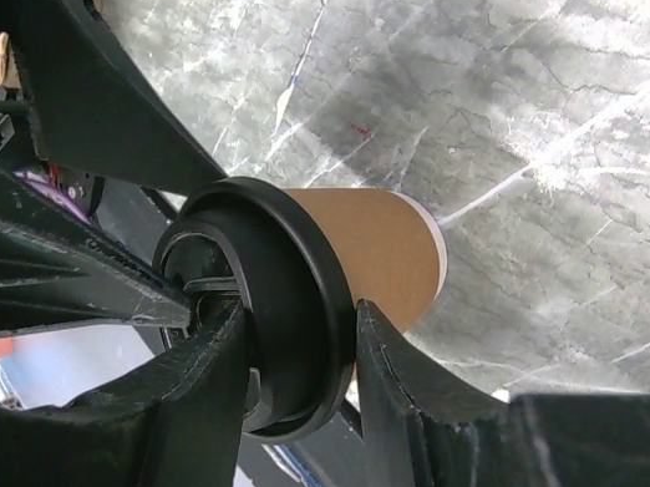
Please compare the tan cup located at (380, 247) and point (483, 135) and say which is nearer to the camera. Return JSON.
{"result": "tan cup located at (380, 247)"}

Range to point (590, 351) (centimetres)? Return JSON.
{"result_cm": 18.5}

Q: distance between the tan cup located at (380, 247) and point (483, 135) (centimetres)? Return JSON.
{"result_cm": 6.8}

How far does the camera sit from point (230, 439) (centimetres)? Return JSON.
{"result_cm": 11.2}

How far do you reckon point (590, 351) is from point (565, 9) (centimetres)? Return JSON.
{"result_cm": 12.4}

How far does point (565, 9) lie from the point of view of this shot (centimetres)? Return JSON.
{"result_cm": 16.8}

